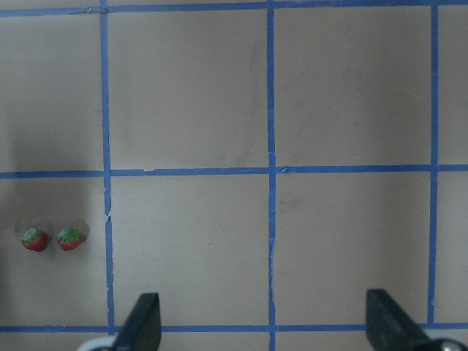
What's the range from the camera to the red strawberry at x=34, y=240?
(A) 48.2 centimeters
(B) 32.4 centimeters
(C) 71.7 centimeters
(A) 48.2 centimeters
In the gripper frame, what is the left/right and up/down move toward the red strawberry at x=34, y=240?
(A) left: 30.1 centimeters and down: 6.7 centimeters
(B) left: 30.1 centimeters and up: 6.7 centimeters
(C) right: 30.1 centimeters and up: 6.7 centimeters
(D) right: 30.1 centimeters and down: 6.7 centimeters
(A) left: 30.1 centimeters and down: 6.7 centimeters
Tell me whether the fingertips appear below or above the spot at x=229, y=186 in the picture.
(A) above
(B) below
(B) below
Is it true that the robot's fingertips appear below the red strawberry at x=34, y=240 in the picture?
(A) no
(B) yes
(B) yes
